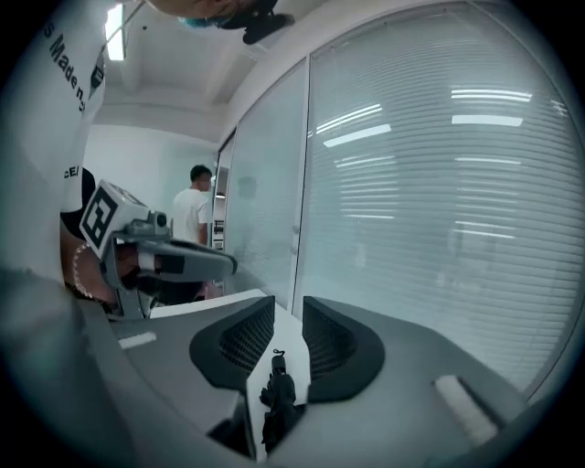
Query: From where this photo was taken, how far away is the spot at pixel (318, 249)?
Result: 26.5in or so.
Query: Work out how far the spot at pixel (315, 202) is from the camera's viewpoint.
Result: 27.1in from the camera.
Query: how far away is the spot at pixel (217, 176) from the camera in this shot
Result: The depth is 100.6in.
